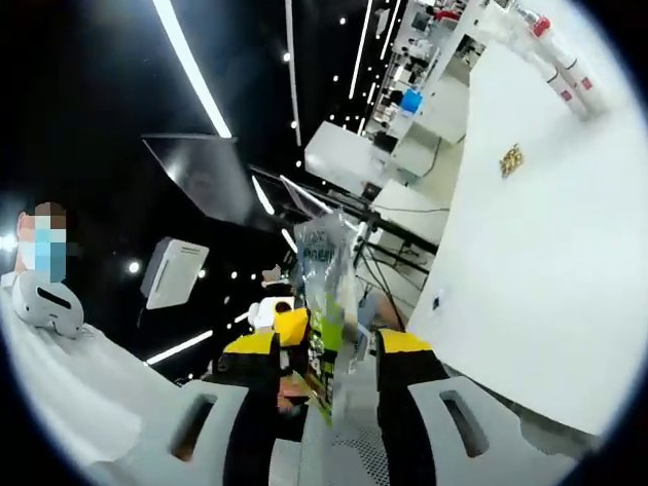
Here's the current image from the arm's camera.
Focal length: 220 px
- Is it more than 5.1 feet from the camera to the surface at x=326, y=66? (Y/N)
- Y
- How far is the surface at x=340, y=187 from me, looking through this camera? Tell me briefly.
- Roughly 16.8 feet from the viewpoint.
- Give me the depth of the surface at x=426, y=169. Answer in a sentence.
- I'd say 10.7 feet.
